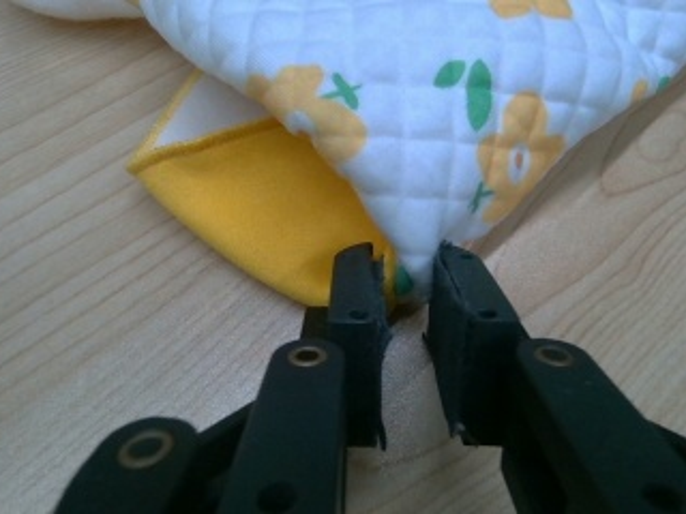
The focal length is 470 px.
Operator: Give me the direct distance from the garment at <436, 140> to the orange cuff at <266, 208>.
Robot: Around 3.9cm
Operator: How far is pixel <446, 155> away from pixel <395, 43>?
Robot: Around 2.2cm
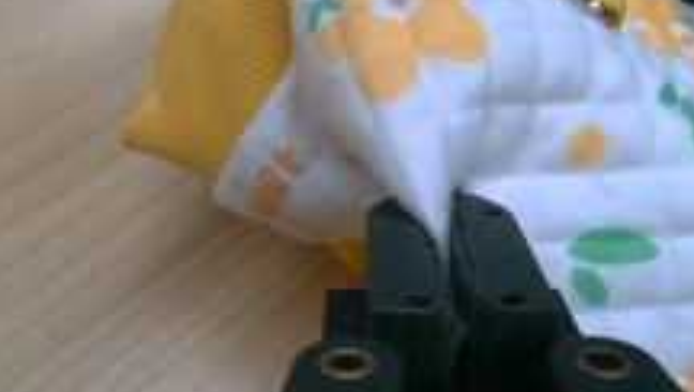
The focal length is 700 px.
Operator: Give me the direct distance from the quilted garment at <644, 149> to pixel <425, 88>.
Robot: Around 3.5cm
Operator: How far is pixel <679, 162> away from pixel <274, 139>?
Robot: Around 6.3cm
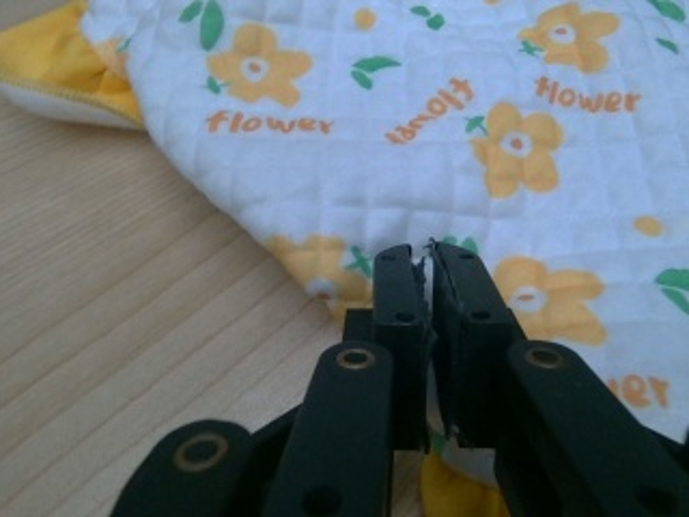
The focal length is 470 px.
Operator: Give me the direct distance from the quilted fabric at <519, 162> to pixel <401, 384>.
Robot: Around 6.3cm
Operator: How far is pixel <468, 57> away from pixel <76, 373>?
Robot: Around 13.0cm
